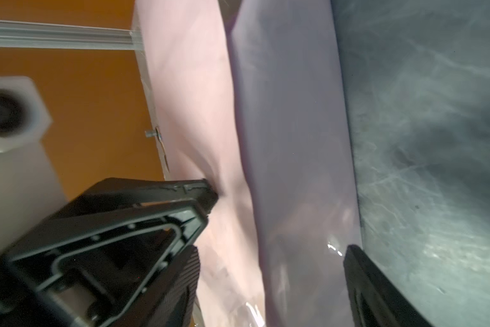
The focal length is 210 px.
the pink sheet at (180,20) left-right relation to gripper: left
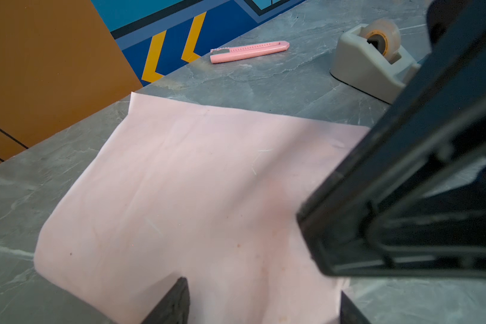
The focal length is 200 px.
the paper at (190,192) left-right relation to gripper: left
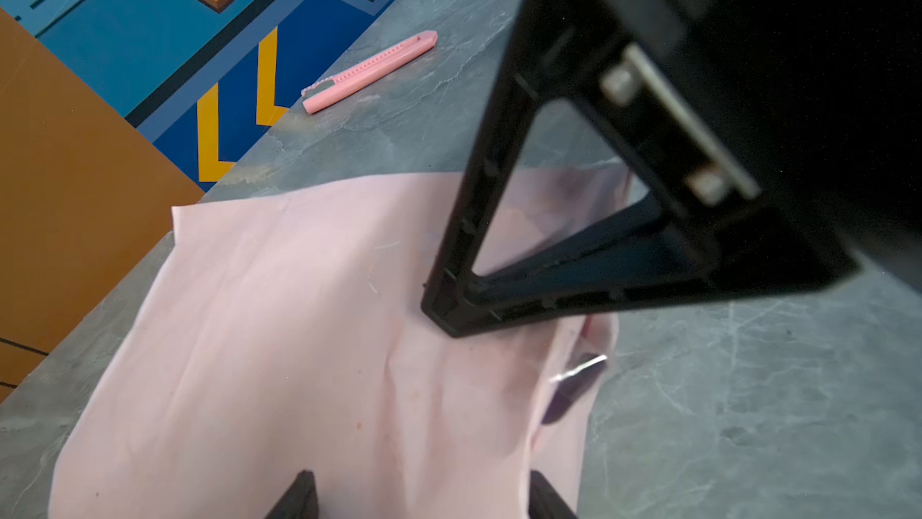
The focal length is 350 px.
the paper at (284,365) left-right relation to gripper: left
